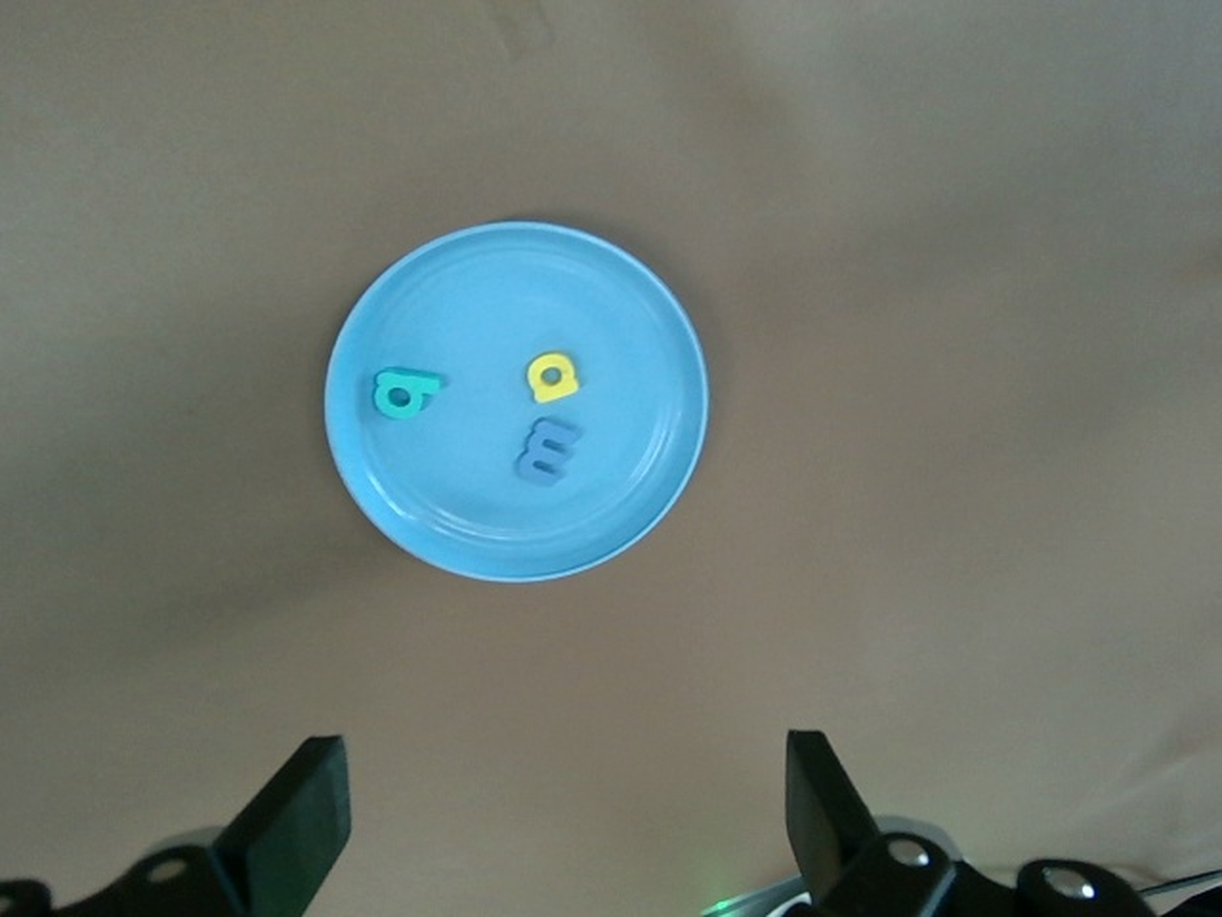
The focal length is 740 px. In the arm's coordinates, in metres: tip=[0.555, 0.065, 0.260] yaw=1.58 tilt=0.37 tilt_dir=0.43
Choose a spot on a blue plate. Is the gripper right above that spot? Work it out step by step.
Blue plate: pixel (520, 383)
Where the gripper would land: (520, 385)
Gap right in the image ≈ -0.001 m
Gap up in the image ≈ 0.002 m
Image right, in the arm's axes = (cos(yaw), sin(yaw)) = (cos(1.58), sin(1.58)) = (-0.009, 1.000)
Image up, in the arm's axes = (-sin(yaw), cos(yaw)) = (-1.000, -0.009)
Move = gap right * image right + gap up * image up = -0.001 * (-0.009, 1.000) + 0.002 * (-1.000, -0.009) = (-0.002, -0.001) m
New position = tip + move = (0.555, 0.065) + (-0.002, -0.001) = (0.553, 0.064) m
Distance to move = sqrt((-0.002)^2 + (-0.001)^2) = 0.002 m
Lined up (within 0.02 m)? 0.002 < 0.02, so yes
